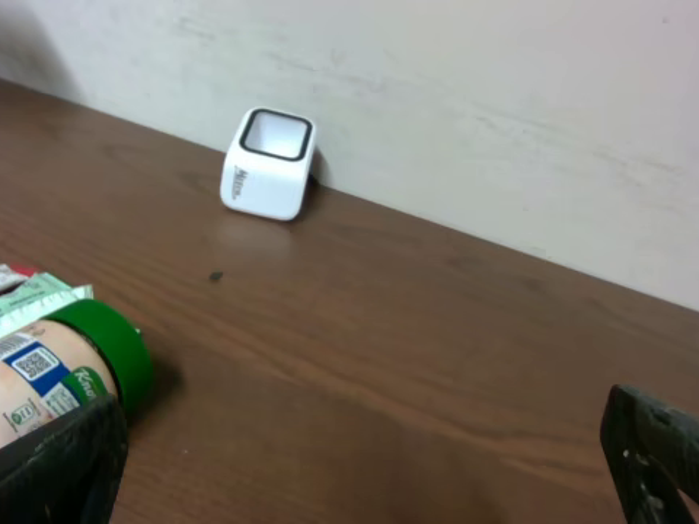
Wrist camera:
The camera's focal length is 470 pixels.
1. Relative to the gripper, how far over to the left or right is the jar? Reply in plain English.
Taken left-right from the claw, the jar is located 5.3 in left.
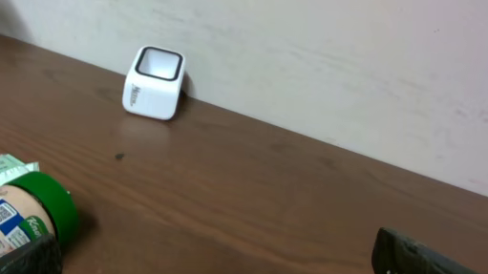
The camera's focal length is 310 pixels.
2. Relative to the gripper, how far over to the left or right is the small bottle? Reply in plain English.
Taken left-right from the claw, the small bottle is located 5.3 in left.
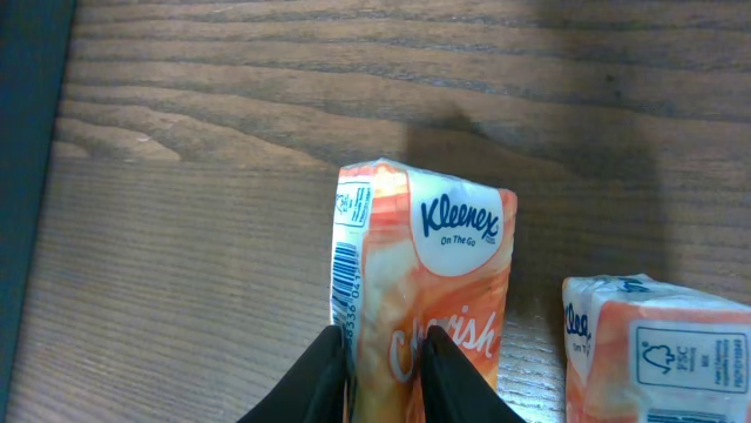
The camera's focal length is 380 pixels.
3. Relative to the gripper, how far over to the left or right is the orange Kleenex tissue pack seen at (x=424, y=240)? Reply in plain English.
Taken left-right from the claw, the orange Kleenex tissue pack seen at (x=424, y=240) is located 0.5 in right.
